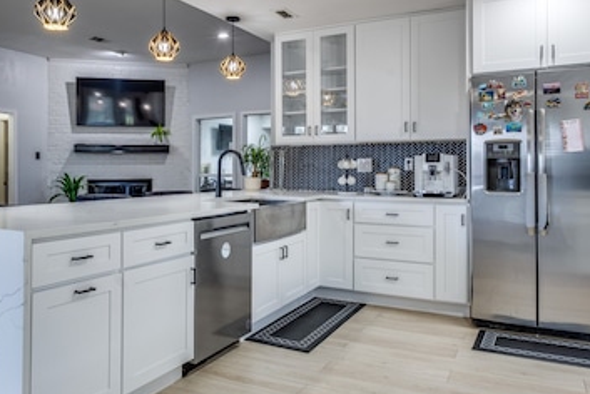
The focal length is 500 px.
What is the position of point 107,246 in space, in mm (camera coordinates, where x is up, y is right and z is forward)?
(-211, -807, 2100)

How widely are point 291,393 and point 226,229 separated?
95cm

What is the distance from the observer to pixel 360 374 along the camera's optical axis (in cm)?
289

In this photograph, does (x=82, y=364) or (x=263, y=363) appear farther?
(x=263, y=363)

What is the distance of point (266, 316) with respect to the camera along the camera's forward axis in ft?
11.6

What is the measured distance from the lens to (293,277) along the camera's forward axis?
12.8ft

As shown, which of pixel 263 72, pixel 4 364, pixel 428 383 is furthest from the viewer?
pixel 263 72

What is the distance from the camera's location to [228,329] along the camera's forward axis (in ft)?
10.0

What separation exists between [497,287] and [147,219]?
259 cm

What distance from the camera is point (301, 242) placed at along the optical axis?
158 inches

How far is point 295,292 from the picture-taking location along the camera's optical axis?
3926mm

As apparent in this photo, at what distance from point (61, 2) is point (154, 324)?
1.89m

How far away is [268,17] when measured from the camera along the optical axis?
444cm

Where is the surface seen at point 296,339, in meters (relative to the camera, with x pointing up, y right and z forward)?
(-0.94, 0.00, 3.41)

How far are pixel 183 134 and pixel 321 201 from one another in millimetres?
4389

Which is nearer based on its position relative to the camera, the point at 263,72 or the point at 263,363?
the point at 263,363

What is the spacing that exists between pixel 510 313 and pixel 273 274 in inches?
65.4

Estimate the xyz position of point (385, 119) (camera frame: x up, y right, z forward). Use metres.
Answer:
(0.69, 0.77, 4.48)

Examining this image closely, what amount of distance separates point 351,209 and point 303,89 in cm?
134

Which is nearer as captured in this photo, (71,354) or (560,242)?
(71,354)

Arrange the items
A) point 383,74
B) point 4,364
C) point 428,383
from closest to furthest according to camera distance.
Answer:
point 4,364
point 428,383
point 383,74

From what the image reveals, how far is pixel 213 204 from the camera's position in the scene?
325cm

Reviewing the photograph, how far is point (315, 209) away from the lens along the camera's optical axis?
14.0ft
